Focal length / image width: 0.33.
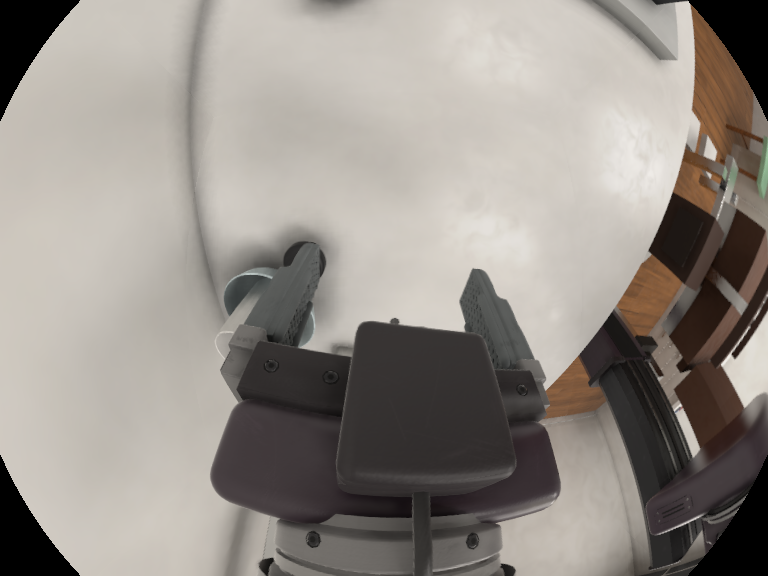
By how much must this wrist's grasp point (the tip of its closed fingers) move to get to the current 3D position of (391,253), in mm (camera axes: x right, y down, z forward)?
(2, -31, 128)

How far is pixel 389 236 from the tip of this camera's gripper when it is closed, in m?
0.125

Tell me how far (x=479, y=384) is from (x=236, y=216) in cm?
31.2

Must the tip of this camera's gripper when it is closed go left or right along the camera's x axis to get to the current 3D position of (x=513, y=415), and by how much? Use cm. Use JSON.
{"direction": "right", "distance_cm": 3.2}

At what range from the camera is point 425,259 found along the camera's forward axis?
0.948ft

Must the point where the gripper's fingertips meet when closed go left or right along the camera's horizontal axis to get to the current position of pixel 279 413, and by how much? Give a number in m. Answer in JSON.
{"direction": "left", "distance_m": 0.033}

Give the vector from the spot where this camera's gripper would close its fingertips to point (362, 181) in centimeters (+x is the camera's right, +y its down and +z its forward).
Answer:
(-2.8, -9.9, 8.0)

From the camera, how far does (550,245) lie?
26.5 centimetres

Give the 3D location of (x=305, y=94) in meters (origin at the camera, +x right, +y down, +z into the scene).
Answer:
(-0.075, -0.186, 0.184)

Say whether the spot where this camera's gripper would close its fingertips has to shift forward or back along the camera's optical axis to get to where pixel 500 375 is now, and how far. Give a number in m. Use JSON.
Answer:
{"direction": "back", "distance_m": 0.084}

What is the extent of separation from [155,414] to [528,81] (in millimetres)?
550

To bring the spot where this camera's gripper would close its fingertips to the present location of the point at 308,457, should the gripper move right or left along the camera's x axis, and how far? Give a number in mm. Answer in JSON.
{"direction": "left", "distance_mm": 24}

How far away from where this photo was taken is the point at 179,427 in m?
0.231

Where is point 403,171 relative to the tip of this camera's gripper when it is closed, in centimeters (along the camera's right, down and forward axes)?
(1.3, -10.6, 7.2)

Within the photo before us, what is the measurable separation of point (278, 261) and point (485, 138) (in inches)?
10.85

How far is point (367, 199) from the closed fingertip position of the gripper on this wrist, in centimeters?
12.6

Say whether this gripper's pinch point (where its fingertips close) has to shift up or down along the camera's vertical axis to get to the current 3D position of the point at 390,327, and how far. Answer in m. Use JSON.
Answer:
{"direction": "down", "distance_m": 0.017}

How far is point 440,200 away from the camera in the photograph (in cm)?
24.6

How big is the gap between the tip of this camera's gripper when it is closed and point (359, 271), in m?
0.150

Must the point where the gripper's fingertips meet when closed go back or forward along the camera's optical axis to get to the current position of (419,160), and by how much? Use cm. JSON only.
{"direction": "forward", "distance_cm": 6.5}
